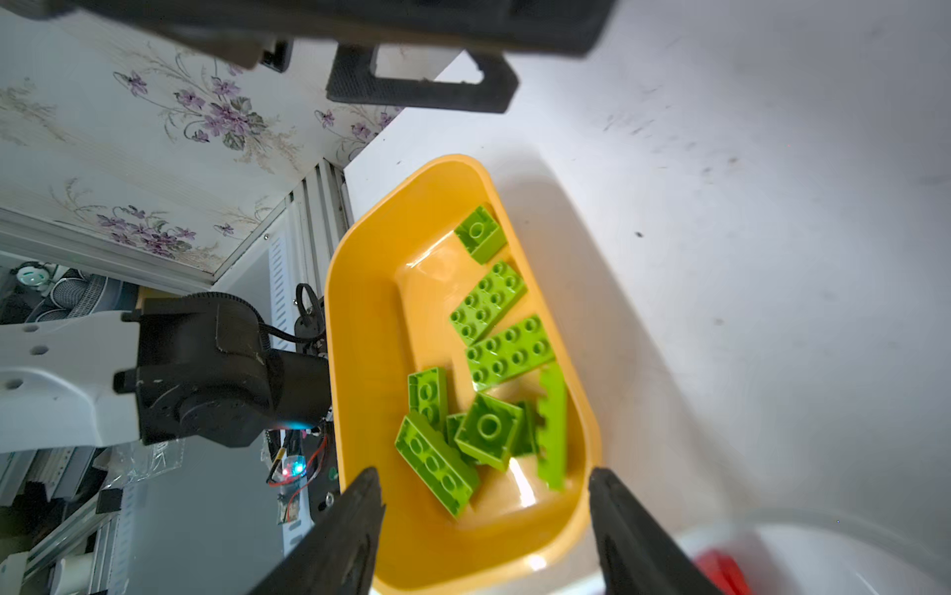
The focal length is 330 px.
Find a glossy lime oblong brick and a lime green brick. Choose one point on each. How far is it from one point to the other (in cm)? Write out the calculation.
Glossy lime oblong brick: pixel (503, 356), depth ≈ 23.7 cm
Lime green brick: pixel (434, 459), depth ≈ 22.2 cm
Difference in the image plane ≈ 7.8 cm
Depth difference = 23.7 - 22.2 = 1.5 cm
Straight-line distance = √(difference in the image plane² + depth difference²) = √(7.8² + 1.5²) = 7.9 cm
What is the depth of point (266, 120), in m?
0.422
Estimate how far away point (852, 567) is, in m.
0.140
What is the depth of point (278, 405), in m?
0.264
